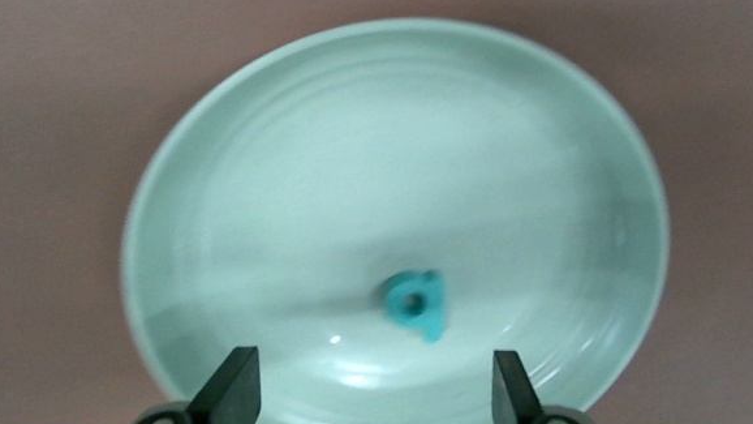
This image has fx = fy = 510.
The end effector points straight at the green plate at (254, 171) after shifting 1.8 inches left and 2.5 inches up.
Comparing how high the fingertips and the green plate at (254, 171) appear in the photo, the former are lower.
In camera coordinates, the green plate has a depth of 7.2 inches.
